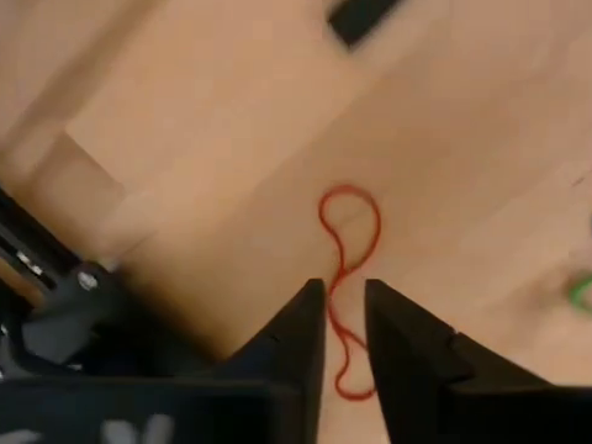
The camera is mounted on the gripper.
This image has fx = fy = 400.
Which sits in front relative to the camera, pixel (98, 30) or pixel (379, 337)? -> Pixel (379, 337)
